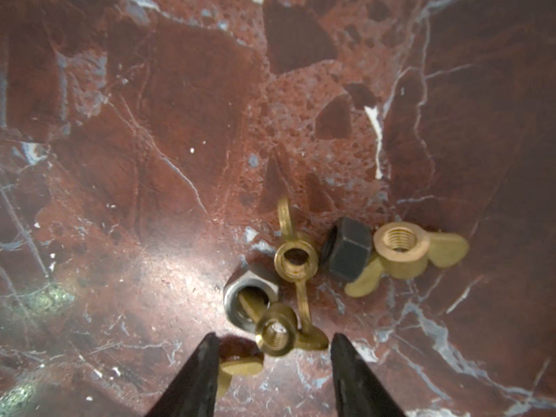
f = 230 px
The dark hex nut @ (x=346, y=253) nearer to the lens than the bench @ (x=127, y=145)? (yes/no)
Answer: Yes
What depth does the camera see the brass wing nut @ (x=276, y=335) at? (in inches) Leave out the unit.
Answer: 3.4
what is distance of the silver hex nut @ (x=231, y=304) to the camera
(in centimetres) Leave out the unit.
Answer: 9.7
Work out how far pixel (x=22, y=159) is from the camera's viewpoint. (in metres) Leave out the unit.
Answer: 0.108
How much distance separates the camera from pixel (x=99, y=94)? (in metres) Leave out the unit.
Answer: 0.101
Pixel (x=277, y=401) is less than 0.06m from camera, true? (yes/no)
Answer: No
